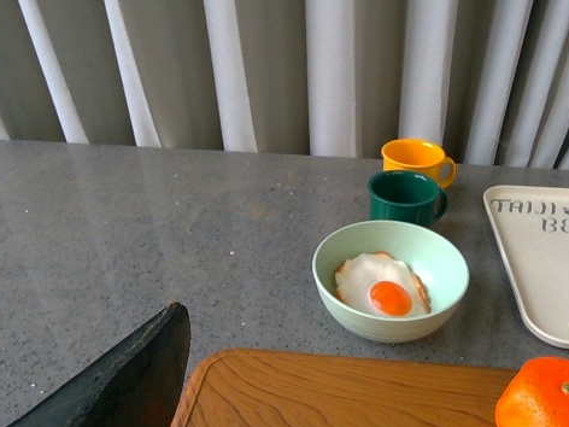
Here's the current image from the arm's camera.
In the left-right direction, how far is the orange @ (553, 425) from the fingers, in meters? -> right by 0.115 meters
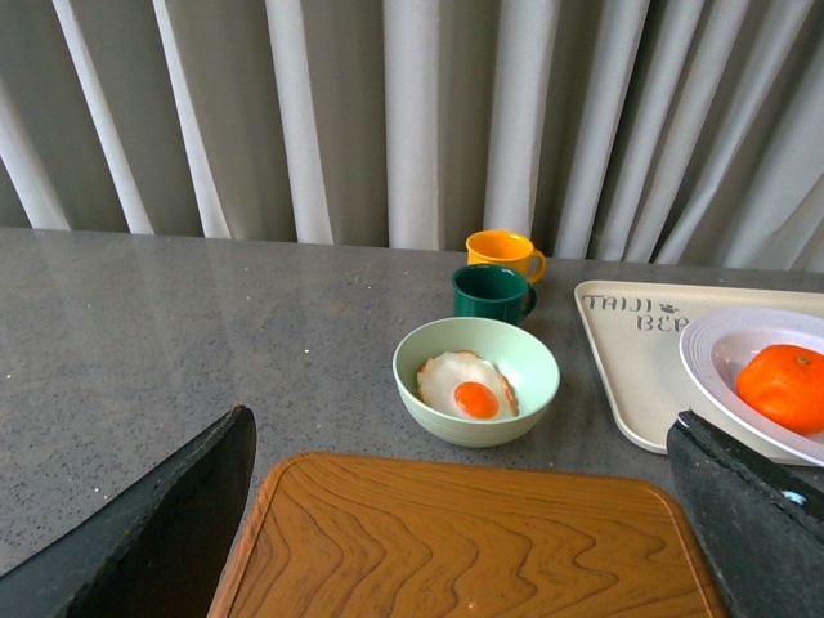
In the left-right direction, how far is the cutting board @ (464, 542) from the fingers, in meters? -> right by 0.025 meters
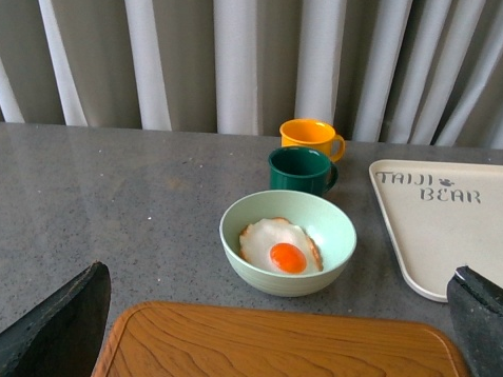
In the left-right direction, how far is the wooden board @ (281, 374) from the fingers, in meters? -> right by 0.025 meters
